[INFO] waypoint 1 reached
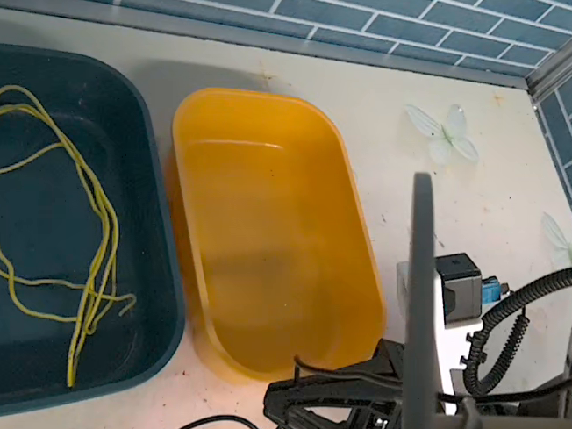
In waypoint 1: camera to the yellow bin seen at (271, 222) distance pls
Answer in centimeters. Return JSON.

{"estimate_cm": 58.4}

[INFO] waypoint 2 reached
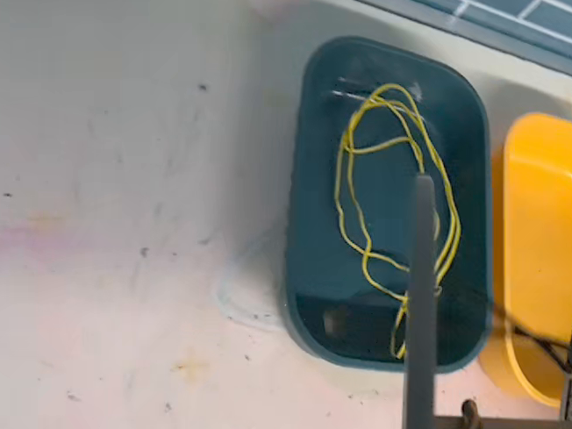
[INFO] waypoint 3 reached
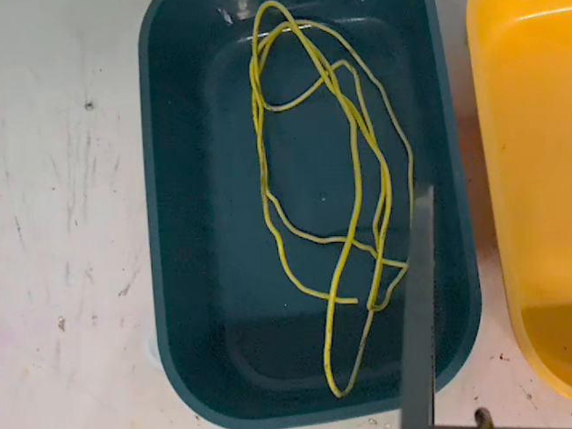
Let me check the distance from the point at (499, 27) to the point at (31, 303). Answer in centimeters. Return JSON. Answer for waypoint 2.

{"estimate_cm": 51.0}

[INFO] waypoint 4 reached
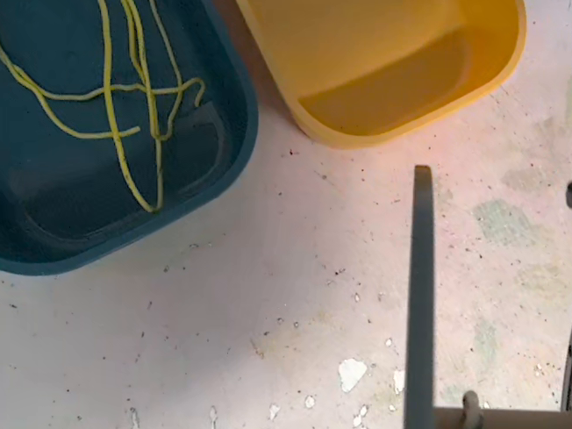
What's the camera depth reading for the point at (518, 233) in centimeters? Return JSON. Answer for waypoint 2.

{"estimate_cm": 53.6}

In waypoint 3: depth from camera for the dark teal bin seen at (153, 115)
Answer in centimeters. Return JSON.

{"estimate_cm": 34.4}

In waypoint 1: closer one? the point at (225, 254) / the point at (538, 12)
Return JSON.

{"estimate": "point at (225, 254)"}

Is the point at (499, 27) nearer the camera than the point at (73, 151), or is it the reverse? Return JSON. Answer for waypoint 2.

{"estimate": "point at (73, 151)"}

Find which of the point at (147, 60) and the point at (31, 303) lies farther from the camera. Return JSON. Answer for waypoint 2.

{"estimate": "point at (147, 60)"}

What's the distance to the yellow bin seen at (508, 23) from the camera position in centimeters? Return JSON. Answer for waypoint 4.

{"estimate_cm": 36.4}

